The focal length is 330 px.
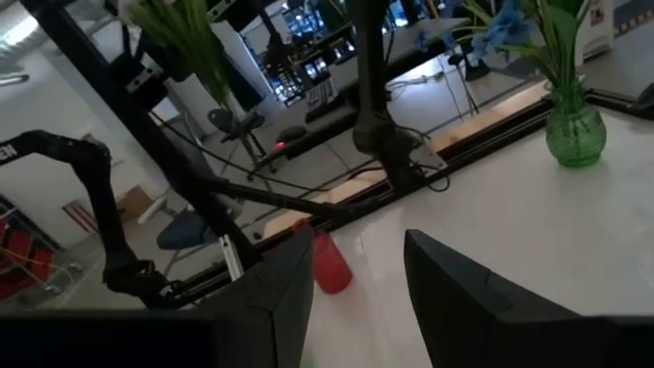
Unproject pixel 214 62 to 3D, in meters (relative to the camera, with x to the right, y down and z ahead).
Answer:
(-0.124, -0.133, 0.358)

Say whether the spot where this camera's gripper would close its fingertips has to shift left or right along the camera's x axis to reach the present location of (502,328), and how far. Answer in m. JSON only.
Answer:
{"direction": "right", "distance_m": 0.019}

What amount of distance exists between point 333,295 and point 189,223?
5.794ft

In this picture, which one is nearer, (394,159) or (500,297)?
(500,297)

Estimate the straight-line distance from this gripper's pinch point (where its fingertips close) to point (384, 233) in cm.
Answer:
50.1

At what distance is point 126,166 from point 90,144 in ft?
13.02

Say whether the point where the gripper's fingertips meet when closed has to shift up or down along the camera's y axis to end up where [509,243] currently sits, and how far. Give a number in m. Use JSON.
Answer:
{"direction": "down", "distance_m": 0.060}

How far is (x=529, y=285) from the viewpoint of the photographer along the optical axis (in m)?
0.39

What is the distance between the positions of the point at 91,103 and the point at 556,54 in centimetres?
502.9

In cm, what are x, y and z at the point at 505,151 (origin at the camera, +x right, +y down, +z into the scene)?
(32.9, -6.4, 62.0)

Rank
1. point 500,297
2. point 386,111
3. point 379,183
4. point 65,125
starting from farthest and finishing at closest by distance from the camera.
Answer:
point 65,125 → point 379,183 → point 386,111 → point 500,297

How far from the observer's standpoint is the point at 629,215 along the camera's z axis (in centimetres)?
39.7

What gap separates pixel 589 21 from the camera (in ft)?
7.72

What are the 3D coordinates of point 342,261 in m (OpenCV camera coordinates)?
(0.022, 0.120, 0.530)

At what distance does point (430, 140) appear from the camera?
0.79 meters

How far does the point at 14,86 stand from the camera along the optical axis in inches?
152.40

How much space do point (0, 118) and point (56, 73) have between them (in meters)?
0.83

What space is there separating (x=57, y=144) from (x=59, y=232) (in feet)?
15.75

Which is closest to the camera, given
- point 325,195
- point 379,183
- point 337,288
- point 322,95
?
point 337,288

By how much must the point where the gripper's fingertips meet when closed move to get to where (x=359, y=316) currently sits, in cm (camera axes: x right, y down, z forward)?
(3.2, 16.6, 36.1)

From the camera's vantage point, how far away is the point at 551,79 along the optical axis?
1.490 feet

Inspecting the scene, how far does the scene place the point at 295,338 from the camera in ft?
0.26

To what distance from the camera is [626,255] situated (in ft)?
1.19

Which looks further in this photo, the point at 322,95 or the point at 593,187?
the point at 322,95

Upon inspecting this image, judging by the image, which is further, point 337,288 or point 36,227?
point 36,227

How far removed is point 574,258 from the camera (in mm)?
386

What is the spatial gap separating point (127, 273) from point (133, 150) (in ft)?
13.03
